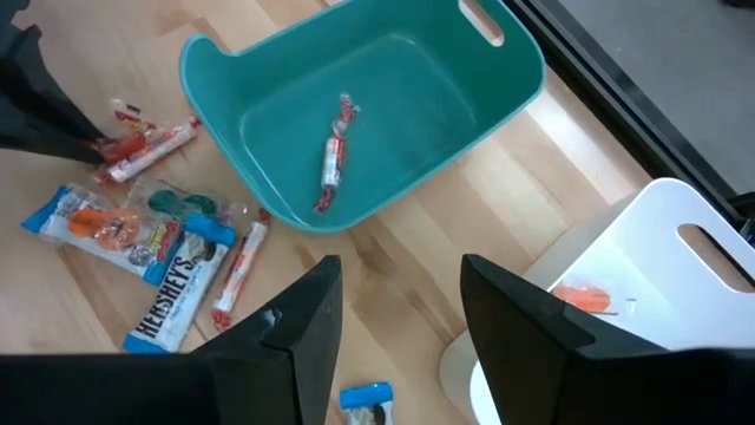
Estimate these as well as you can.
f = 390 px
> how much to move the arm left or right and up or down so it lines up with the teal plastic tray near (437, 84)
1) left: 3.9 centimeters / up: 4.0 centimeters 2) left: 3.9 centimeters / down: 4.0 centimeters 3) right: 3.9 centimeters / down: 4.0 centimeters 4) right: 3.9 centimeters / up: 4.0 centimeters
4)
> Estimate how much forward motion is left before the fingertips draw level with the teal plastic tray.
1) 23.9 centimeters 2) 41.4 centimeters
1)
